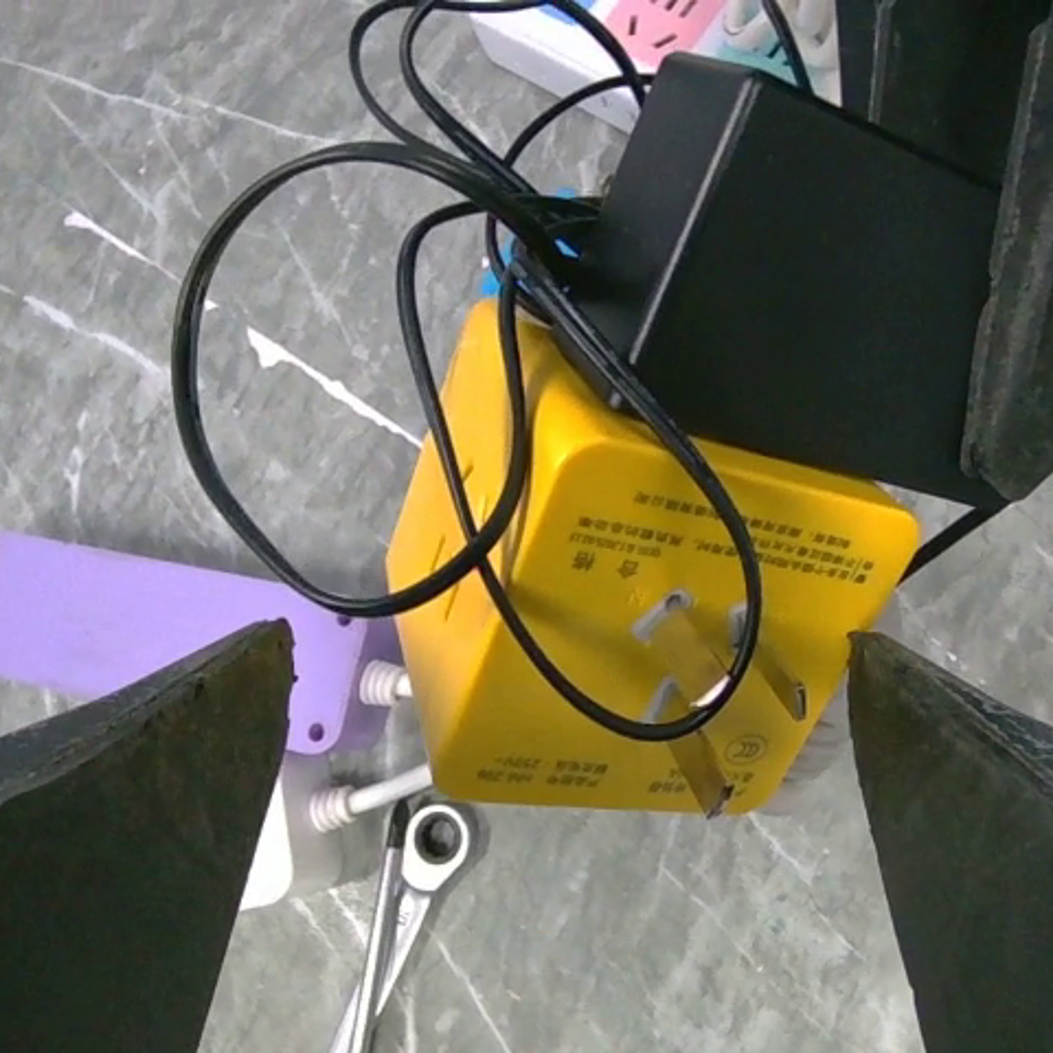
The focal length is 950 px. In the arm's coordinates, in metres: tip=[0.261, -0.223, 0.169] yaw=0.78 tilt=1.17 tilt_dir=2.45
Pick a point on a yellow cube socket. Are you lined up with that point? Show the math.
Yellow cube socket: at (613, 558)
Where the gripper would land if lowered vertically: (568, 643)
Error right in the image ≈ 0.013 m
Error up in the image ≈ 0.006 m
Image right, in the arm's axes = (cos(yaw), sin(yaw)) = (cos(0.78), sin(0.78)) = (0.711, 0.703)
Image up, in the arm's axes = (-sin(yaw), cos(yaw)) = (-0.703, 0.711)
Move = error right × image right + error up × image up = 0.013 × (0.711, 0.703) + 0.006 × (-0.703, 0.711) = (0.005, 0.013) m
New position = tip + move = (0.261, -0.223) + (0.005, 0.013) = (0.266, -0.210) m
Distance to move = √(0.005² + 0.013²) = 0.014 m
Lined up (within 0.02 m)? 0.014 < 0.02, so yes
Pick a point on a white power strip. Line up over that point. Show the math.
White power strip: at (536, 42)
Where the gripper would land if lowered vertically: (568, 643)
Error right in the image ≈ -0.050 m
Error up in the image ≈ 0.230 m
Image right, in the arm's axes = (cos(yaw), sin(yaw)) = (cos(0.78), sin(0.78)) = (0.711, 0.703)
Image up, in the arm's axes = (-sin(yaw), cos(yaw)) = (-0.703, 0.711)
Move = error right × image right + error up × image up = -0.050 × (0.711, 0.703) + 0.230 × (-0.703, 0.711) = (-0.197, 0.128) m
New position = tip + move = (0.261, -0.223) + (-0.197, 0.128) = (0.064, -0.095) m
Distance to move = √((-0.197)² + 0.128²) = 0.235 m
Lined up before the move (within 0.02 m)? 0.235 ≥ 0.02, so no
